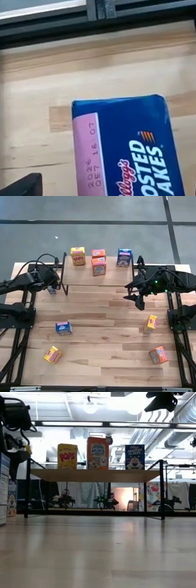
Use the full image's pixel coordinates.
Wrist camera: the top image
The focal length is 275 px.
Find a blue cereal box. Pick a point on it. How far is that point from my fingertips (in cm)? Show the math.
Where the fingertips would meet: at (123, 187), depth ≈ 11.0 cm
Blue cereal box: at (134, 192), depth ≈ 10.3 cm
Ahead = object depth - fingertip depth = 10.3 - 11.0 = -0.7 cm
Right of the fingertips ≈ 0.4 cm
Down from the fingertips ≈ 0.1 cm
Straight-line distance = √(ahead² + right² + down²) = √((-0.7)² + 0.4² + 0.1²) = 0.8 cm
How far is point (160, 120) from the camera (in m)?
0.11
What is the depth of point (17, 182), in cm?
9.5
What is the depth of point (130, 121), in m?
0.11
